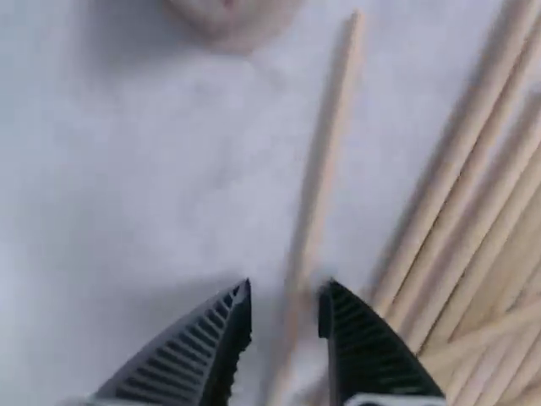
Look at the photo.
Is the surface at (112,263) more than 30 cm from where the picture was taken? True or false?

False

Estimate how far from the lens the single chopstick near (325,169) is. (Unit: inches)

The depth is 5.1 in.

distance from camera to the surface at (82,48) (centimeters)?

That's 12.4 cm.

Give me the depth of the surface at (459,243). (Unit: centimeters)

Somewhere near 13.2 cm.

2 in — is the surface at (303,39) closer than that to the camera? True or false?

False

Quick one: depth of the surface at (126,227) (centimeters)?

I'd say 13.9 cm.

